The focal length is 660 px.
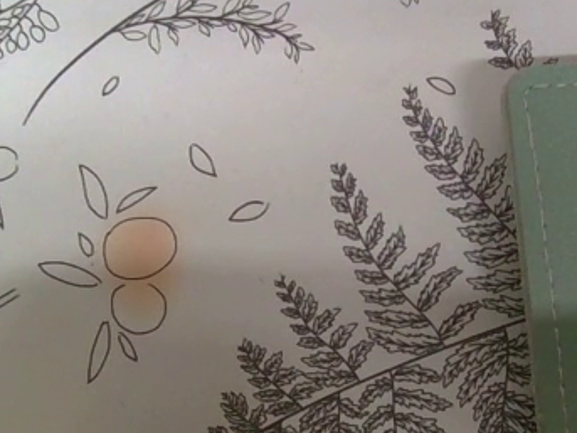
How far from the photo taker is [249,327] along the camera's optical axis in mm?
109

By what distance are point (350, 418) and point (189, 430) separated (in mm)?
26

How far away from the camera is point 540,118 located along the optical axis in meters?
0.10

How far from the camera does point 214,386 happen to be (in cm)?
10.8

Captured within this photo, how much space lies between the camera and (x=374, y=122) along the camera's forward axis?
0.11 meters

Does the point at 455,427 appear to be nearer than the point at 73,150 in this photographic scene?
Yes

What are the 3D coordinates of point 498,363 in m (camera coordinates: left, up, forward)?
(-0.033, -0.023, 0.100)

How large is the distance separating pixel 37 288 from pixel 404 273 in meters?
0.06

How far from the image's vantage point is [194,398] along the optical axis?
108mm

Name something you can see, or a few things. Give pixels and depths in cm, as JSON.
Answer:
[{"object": "card holder", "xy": [555, 347], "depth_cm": 9.3}]

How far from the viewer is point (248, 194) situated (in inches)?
4.45

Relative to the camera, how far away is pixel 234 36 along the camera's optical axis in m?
0.12

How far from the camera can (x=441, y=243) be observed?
105mm

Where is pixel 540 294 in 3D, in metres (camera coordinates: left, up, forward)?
(-0.038, -0.012, 0.094)

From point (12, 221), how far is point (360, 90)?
0.06 m
